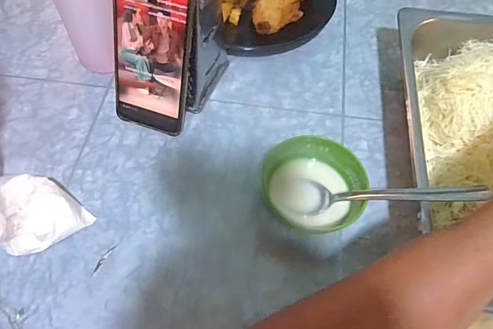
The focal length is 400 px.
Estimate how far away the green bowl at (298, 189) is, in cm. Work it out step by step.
Opposite edges: (261, 185), (370, 186)
Real size: about 10.2 cm
Size in pixels = sqrt((370 - 261)^2 + (186 - 185)^2) = 109 px
Distance = focal length * real size / size in pixels = 400 * 10.2 / 109 = 37.4 cm
